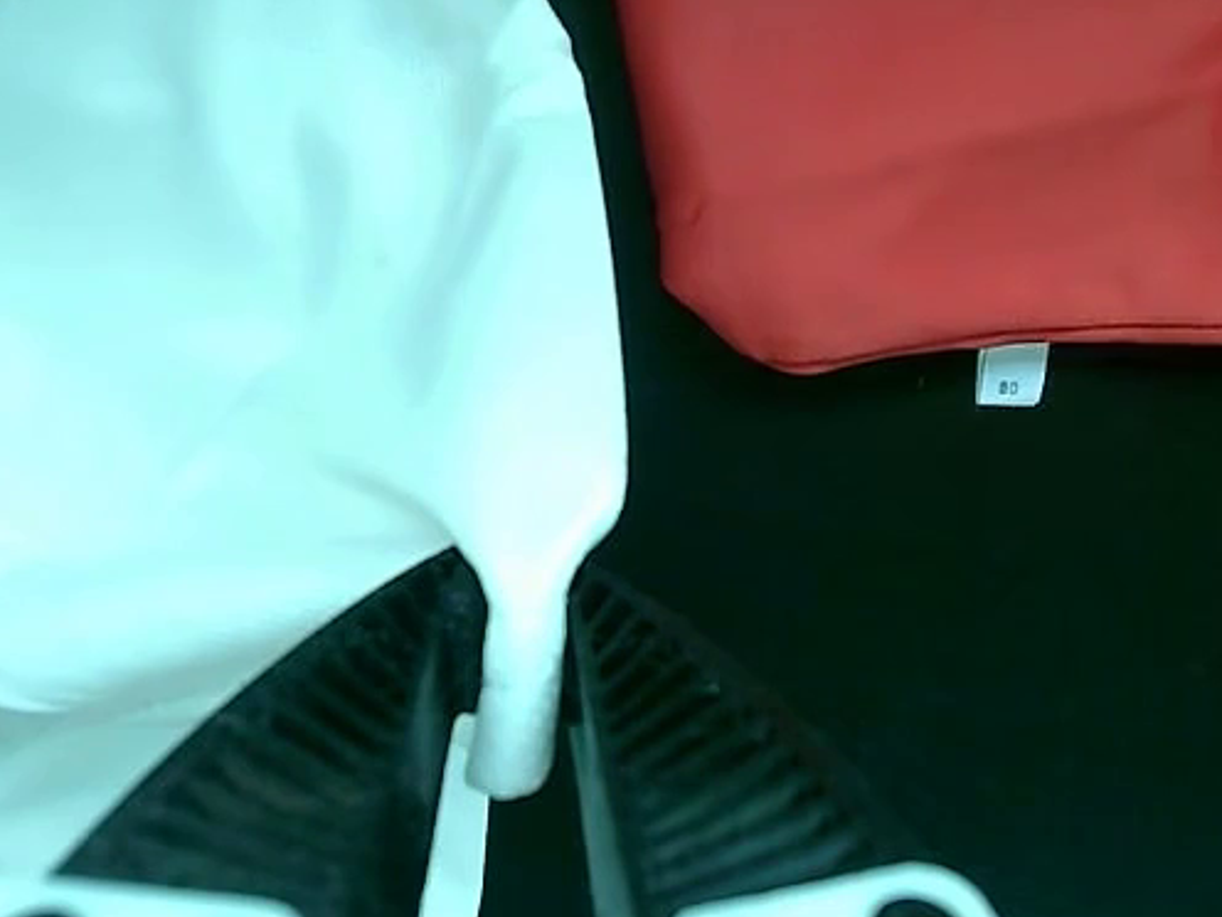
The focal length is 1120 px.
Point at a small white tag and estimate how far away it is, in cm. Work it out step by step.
Pixel: (1013, 373)
Opposite edges: (979, 374), (1045, 374)
Size in pixels = 1045 − 979 = 66 px
True size ≈ 1.5 cm
Depth = focal length × true size / size in pixels = 1120 × 1.5 / 66 = 25.5 cm
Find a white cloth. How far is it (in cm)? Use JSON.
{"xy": [198, 301], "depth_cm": 20.5}
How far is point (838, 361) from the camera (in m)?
0.225
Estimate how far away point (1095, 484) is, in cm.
25.3
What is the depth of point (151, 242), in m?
0.206
